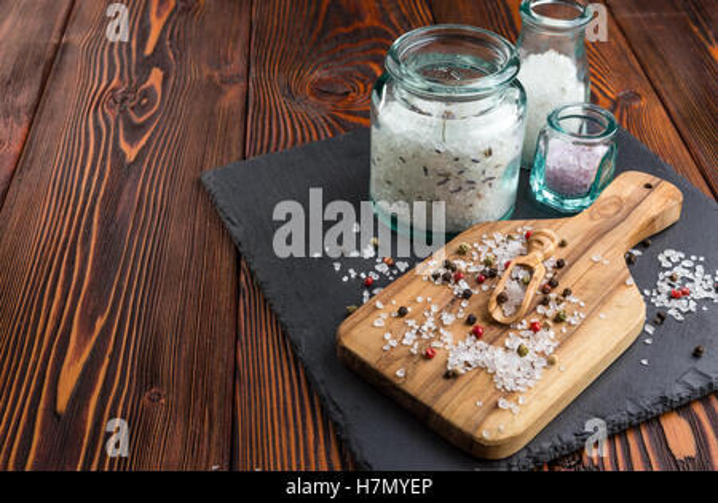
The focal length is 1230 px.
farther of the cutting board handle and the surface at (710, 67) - the surface at (710, 67)
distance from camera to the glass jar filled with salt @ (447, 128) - 0.68 m
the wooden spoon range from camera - 0.68 m
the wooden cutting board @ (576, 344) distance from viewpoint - 0.64 m
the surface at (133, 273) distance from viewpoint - 0.71 m
